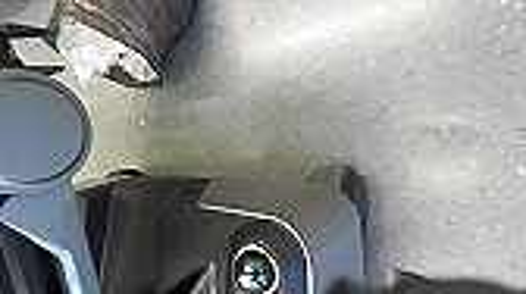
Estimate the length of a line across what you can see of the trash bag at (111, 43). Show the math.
Real size ~ 26.4 cm
Edge pixels: (54, 43), (173, 43)
Size in the image = 173 - 54 = 119 px
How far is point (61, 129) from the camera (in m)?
0.303
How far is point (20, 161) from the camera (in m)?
0.271
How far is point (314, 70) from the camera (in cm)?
54.0
